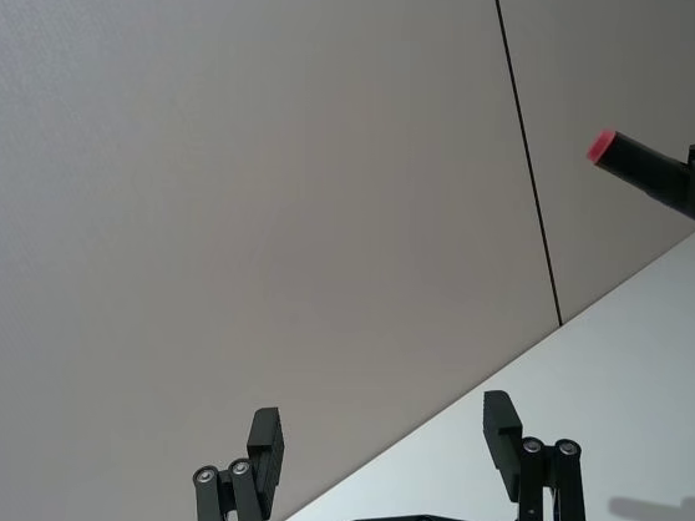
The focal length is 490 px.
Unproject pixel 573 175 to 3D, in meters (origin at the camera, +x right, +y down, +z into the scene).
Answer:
(0.226, -0.085, 0.479)

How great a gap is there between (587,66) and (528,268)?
20.7cm

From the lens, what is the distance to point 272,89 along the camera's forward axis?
32.9 centimetres

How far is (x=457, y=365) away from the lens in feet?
1.440

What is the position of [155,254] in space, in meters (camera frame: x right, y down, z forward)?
(-0.120, -0.004, 0.309)

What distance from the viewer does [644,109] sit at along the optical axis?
0.519 meters

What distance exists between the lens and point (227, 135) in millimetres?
319

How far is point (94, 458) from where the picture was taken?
0.308 meters

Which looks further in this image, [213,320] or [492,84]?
[492,84]

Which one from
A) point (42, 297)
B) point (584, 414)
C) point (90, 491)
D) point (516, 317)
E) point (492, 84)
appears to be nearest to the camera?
point (42, 297)

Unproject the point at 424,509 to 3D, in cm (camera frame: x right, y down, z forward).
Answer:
(5.5, 17.7, 34.9)

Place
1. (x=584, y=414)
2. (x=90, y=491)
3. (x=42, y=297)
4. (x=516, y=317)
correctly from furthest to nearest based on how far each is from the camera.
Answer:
(x=516, y=317) > (x=584, y=414) > (x=90, y=491) > (x=42, y=297)

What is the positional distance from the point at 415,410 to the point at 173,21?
34.3cm

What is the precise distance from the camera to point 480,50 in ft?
1.328

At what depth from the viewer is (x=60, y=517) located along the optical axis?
0.996 ft

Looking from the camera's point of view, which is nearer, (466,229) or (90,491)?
(90,491)

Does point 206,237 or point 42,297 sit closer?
point 42,297

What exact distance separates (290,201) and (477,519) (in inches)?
9.91

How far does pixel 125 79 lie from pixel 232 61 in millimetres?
66

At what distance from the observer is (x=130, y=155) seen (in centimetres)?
29.5

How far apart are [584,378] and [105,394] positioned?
0.374 meters

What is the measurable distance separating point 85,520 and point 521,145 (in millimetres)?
438

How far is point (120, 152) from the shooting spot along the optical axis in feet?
0.959
